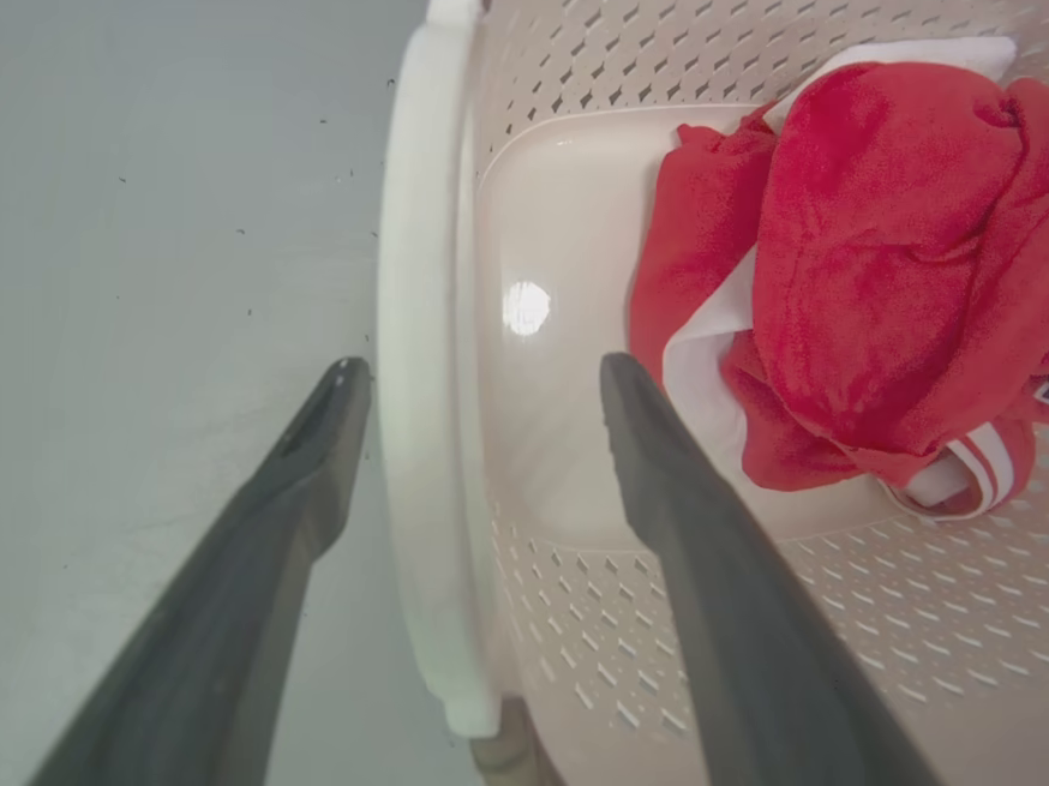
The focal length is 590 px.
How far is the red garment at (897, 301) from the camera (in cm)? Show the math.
Real size ~ 13.6 cm
Endpoints: (872, 473), (932, 65)
Size in the image = sqrt((932 - 872)**2 + (473 - 65)**2) = 412 px
Depth = focal length * real size / size in the image = 590 * 13.6 / 412 = 19.5 cm
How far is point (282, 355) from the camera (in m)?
0.263
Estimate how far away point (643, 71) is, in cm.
23.1
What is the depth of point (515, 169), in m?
0.260
